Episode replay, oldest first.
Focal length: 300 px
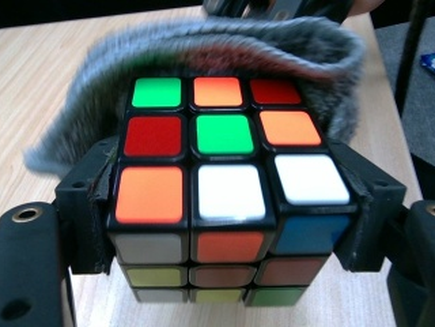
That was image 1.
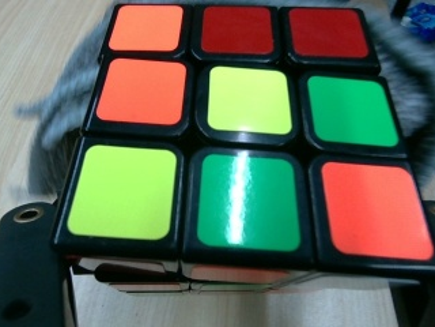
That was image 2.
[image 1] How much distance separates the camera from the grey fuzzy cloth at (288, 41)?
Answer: approx. 11.4 cm
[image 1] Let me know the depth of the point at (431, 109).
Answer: approx. 112.8 cm
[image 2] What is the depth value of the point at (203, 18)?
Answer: approx. 8.6 cm
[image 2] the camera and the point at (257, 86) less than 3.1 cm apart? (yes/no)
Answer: no
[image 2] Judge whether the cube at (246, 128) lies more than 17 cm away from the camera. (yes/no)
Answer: no
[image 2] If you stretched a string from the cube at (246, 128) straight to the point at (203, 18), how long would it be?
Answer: approx. 3.9 cm
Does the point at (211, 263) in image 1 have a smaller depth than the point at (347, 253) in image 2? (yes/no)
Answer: no
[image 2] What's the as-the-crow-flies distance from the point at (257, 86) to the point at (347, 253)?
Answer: approx. 4.4 cm
